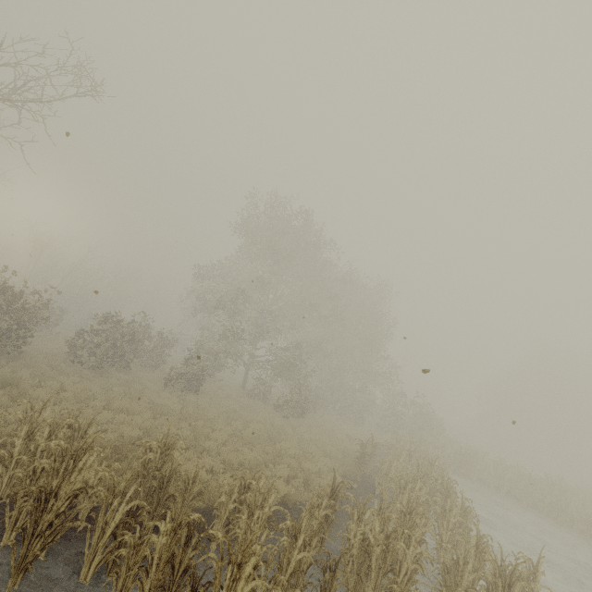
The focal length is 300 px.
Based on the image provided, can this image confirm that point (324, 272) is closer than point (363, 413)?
Yes

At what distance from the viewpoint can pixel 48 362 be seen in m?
15.1

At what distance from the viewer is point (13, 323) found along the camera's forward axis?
47.4 feet

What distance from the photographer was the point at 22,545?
436 centimetres

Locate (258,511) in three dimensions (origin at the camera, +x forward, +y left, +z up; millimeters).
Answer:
(5859, 742, -4257)

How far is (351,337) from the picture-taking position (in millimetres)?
30656

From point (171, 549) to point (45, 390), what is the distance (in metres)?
9.78

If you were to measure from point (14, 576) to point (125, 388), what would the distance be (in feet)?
39.1

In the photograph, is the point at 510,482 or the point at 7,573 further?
the point at 510,482

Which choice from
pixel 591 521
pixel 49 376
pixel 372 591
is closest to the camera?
pixel 372 591

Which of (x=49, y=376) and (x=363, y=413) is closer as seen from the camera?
(x=49, y=376)

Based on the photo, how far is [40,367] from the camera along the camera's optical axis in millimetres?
14164

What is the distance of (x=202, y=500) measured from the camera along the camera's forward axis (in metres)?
8.03

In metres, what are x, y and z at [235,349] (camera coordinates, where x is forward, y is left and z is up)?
(22.38, 4.58, -4.02)

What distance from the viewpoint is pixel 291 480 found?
10906mm

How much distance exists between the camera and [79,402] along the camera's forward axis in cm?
1159

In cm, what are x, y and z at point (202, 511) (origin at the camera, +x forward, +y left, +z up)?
(759, 241, -552)

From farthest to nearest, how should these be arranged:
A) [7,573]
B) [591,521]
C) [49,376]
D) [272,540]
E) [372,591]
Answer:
[591,521], [49,376], [272,540], [372,591], [7,573]

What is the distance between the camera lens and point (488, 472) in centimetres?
2062

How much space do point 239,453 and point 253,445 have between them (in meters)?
1.56

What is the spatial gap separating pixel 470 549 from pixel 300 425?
534 inches
